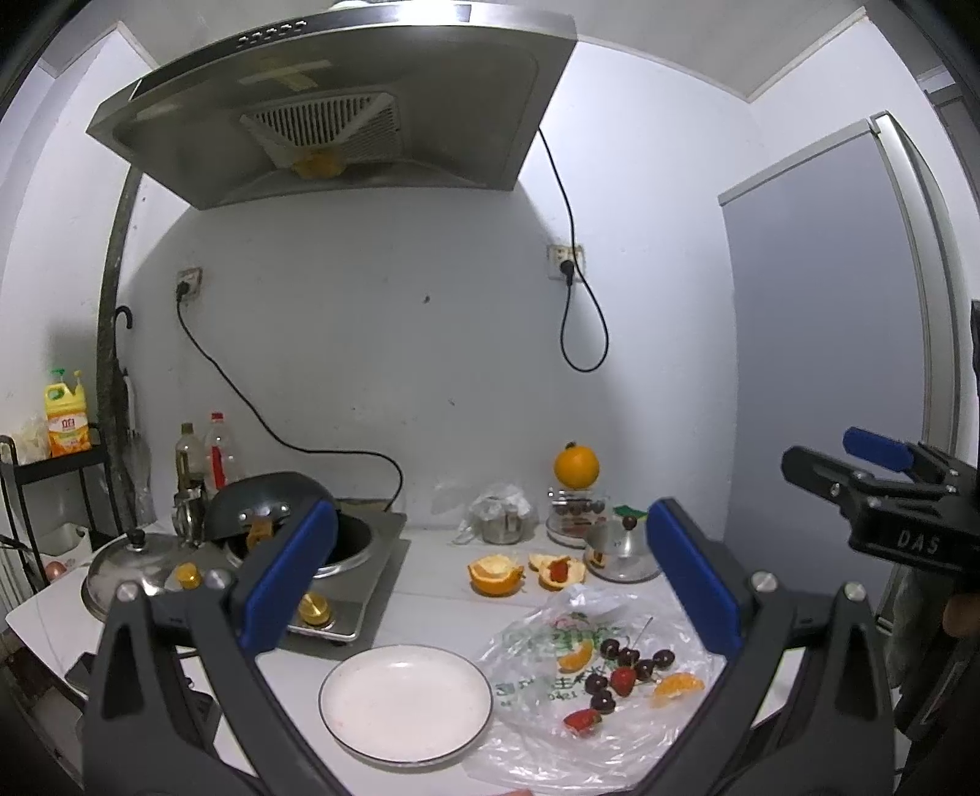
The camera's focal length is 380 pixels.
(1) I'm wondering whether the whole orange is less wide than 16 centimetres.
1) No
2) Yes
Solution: 2
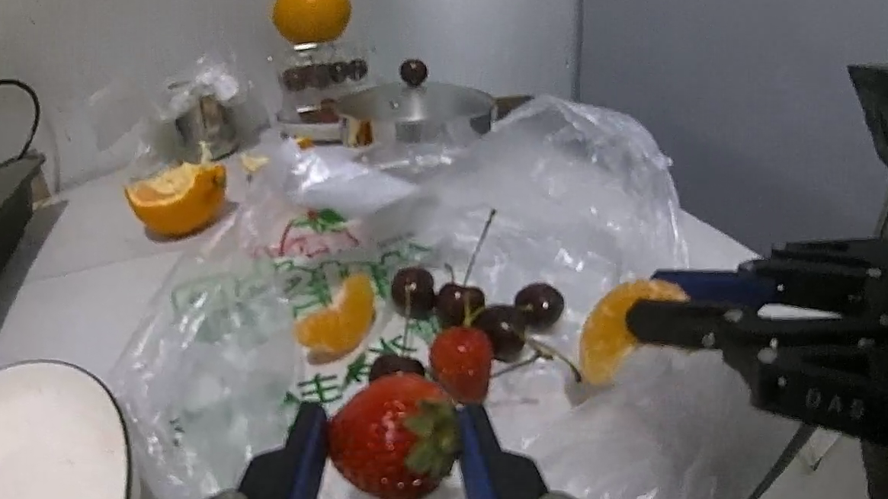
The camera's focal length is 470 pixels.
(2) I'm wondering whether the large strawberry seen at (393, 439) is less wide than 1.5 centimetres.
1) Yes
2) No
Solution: 2
